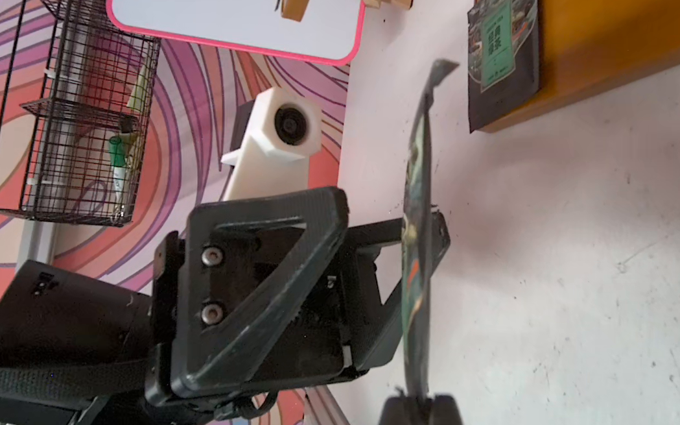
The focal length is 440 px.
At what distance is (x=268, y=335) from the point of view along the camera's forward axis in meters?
0.159

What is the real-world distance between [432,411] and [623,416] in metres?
0.133

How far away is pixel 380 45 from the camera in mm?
553

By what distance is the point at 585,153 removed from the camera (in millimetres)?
197

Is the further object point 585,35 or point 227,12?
point 227,12

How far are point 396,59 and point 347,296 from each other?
0.344 m

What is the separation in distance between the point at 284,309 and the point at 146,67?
50.2 cm

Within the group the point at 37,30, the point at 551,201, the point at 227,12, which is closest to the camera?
the point at 551,201

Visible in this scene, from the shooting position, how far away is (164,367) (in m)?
0.181

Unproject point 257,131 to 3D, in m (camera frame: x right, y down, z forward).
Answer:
(-0.039, -0.039, 0.231)

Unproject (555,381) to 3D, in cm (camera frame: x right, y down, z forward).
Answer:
(10.7, 7.8, 20.6)

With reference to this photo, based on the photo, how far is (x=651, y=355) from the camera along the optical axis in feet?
0.509

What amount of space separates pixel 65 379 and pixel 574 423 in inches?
8.91

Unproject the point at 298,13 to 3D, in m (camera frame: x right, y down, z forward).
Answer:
(-0.022, -0.104, 0.246)

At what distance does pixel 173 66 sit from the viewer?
0.702 metres

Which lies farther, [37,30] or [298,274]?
[37,30]

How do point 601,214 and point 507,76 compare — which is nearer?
point 601,214

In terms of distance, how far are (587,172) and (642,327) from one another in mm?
71

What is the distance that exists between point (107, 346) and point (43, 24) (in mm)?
588

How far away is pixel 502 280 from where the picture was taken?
0.257 m

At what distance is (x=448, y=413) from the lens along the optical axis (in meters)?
0.085

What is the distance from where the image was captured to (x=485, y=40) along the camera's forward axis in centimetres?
27.3

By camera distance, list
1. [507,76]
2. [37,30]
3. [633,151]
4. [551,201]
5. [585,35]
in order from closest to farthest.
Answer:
1. [633,151]
2. [585,35]
3. [551,201]
4. [507,76]
5. [37,30]
